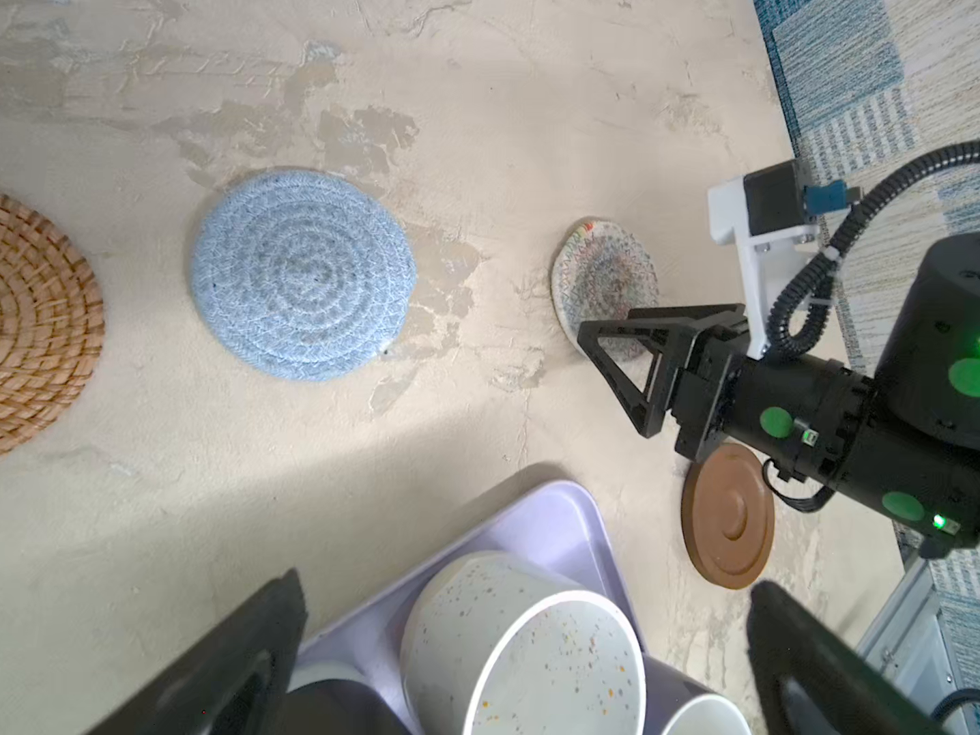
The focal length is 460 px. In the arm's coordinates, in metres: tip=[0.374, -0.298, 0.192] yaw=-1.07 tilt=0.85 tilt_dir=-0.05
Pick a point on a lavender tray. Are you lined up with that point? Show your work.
Lavender tray: at (546, 527)
Spot straight below the gripper: (349, 520)
Offset right in the image ≈ 0.121 m
Offset up in the image ≈ -0.012 m
Image right, in the arm's axes = (cos(yaw), sin(yaw)) = (cos(-1.07), sin(-1.07)) = (0.480, -0.877)
Image up, in the arm's axes = (-sin(yaw), cos(yaw)) = (0.877, 0.480)
Move = offset right × image right + offset up × image up = 0.121 × (0.480, -0.877) + (-0.012) × (0.877, 0.480) = (0.048, -0.112) m
New position = tip + move = (0.374, -0.298) + (0.048, -0.112) = (0.422, -0.410) m
Distance to move = √(0.048² + (-0.112)²) = 0.122 m
Lined up (within 0.02 m)? 0.122 ≥ 0.02, so no
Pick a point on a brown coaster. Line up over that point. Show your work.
Brown coaster: at (729, 519)
Spot straight below the gripper: (349, 520)
Offset right in the image ≈ 0.305 m
Offset up in the image ≈ -0.020 m
Image right, in the arm's axes = (cos(yaw), sin(yaw)) = (cos(-1.07), sin(-1.07)) = (0.480, -0.877)
Image up, in the arm's axes = (-sin(yaw), cos(yaw)) = (0.877, 0.480)
Move = offset right × image right + offset up × image up = 0.305 × (0.480, -0.877) + (-0.020) × (0.877, 0.480) = (0.129, -0.277) m
New position = tip + move = (0.374, -0.298) + (0.129, -0.277) = (0.503, -0.575) m
Distance to move = √(0.129² + (-0.277)²) = 0.306 m
Lined up before moving (within 0.02 m)? 0.306 ≥ 0.02, so no
